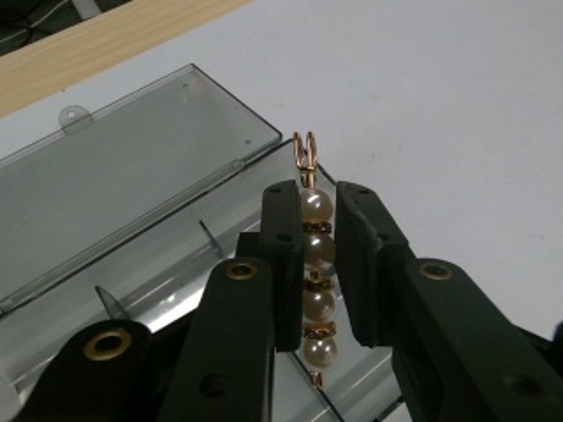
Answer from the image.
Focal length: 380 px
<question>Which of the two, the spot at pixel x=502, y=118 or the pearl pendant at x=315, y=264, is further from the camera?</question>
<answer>The spot at pixel x=502, y=118, I'd say.</answer>
